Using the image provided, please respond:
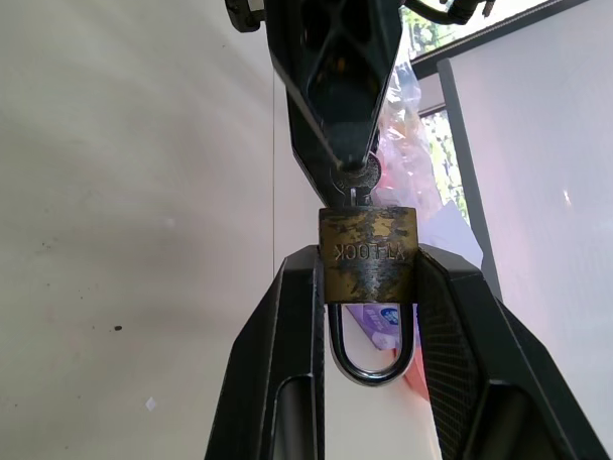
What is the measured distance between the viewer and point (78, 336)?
0.16 meters

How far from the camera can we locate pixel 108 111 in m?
0.21

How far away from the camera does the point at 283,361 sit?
0.204 ft

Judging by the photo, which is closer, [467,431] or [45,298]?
[467,431]

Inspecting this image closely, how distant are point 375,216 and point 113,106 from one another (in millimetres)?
175

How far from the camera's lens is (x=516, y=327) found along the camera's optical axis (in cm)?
6.7

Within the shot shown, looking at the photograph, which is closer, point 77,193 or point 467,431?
point 467,431

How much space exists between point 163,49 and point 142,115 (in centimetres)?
6.4

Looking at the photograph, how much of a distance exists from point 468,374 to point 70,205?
17.3cm

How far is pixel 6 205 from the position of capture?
5.79 inches

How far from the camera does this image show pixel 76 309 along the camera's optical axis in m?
0.16

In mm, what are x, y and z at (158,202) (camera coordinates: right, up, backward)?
(-83, 16, -221)

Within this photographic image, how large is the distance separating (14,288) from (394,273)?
137 millimetres

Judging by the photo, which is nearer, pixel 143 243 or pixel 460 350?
pixel 460 350

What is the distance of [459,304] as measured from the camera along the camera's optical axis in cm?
7.0

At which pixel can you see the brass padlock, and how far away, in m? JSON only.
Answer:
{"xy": [370, 257], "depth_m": 0.098}

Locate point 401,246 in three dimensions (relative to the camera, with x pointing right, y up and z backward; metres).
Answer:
(0.024, -0.004, -0.099)

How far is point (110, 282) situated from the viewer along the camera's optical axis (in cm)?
17.9
